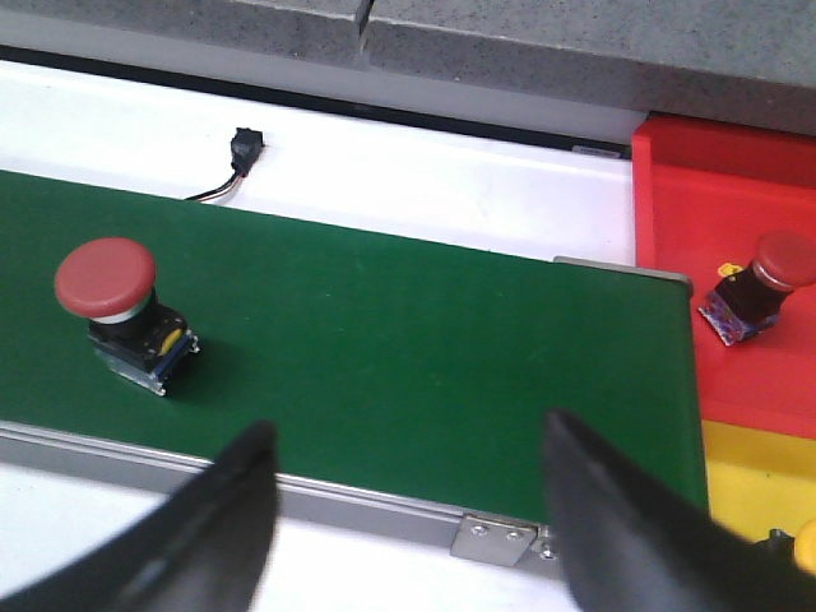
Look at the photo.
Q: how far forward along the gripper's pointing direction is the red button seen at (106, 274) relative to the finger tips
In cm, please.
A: I'd say 13.7 cm.
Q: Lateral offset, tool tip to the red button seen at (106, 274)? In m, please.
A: It's 0.121 m left.
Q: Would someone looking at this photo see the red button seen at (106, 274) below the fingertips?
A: No.
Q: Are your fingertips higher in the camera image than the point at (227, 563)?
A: Yes.
